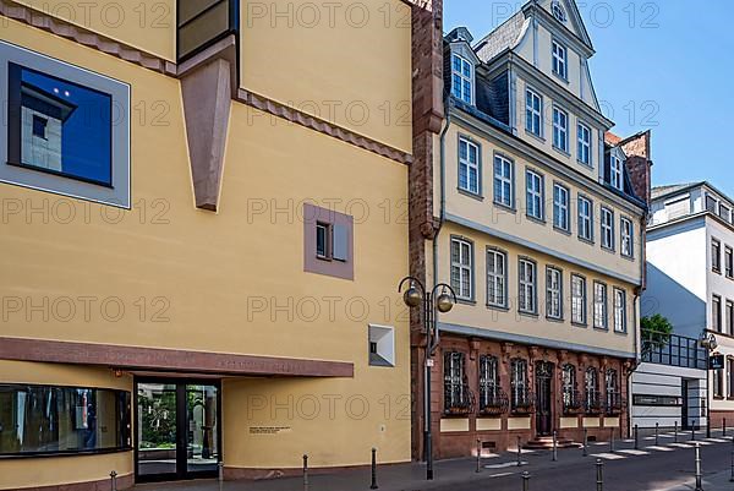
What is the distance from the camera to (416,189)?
23.2 m

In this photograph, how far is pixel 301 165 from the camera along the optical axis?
19.9m

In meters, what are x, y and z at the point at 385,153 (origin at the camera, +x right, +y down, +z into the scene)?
(0.54, -2.63, 22.66)

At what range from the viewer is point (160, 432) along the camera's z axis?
18062mm

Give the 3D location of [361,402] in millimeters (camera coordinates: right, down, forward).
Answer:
(-146, 4140, 20859)

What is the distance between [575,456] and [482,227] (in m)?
7.71

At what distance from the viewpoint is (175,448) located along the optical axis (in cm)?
1823

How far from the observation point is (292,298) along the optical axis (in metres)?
19.2

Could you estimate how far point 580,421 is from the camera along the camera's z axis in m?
30.5

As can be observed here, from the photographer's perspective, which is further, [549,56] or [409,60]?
[549,56]

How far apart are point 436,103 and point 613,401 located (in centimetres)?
1690

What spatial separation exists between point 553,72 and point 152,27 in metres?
18.0

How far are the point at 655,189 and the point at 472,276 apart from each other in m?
30.1

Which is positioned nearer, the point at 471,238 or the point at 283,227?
the point at 283,227

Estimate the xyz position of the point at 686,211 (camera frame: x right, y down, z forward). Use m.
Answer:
(18.73, -2.01, 46.19)

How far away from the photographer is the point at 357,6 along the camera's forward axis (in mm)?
22328

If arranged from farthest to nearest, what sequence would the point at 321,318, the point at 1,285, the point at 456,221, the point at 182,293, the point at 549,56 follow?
the point at 549,56, the point at 456,221, the point at 321,318, the point at 182,293, the point at 1,285

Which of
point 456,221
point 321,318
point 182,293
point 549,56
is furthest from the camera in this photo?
point 549,56

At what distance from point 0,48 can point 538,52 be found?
66.9ft

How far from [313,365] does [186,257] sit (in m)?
4.50

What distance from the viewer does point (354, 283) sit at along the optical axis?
21.0 m

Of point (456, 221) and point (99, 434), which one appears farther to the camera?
point (456, 221)

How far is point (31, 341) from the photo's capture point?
555 inches
